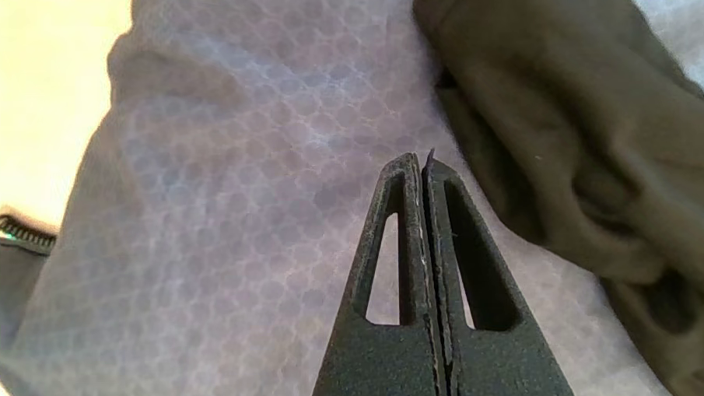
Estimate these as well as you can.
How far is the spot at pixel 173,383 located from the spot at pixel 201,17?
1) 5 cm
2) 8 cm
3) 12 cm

3

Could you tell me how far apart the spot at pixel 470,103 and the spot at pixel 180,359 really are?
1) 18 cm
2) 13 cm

2

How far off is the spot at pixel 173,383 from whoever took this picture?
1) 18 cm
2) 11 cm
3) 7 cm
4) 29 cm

1

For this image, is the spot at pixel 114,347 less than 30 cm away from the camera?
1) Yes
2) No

1

